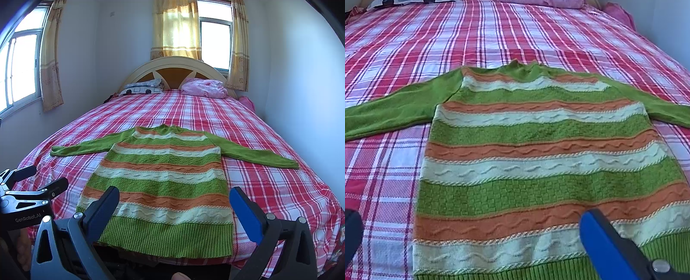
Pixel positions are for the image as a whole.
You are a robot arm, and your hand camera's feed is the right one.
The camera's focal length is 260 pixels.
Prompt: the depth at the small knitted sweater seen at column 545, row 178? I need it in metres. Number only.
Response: 0.340

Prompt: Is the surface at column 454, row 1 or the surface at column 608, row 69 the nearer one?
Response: surface at column 608, row 69

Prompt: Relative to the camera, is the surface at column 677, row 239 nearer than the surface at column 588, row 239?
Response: no

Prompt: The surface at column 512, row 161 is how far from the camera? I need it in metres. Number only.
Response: 0.359

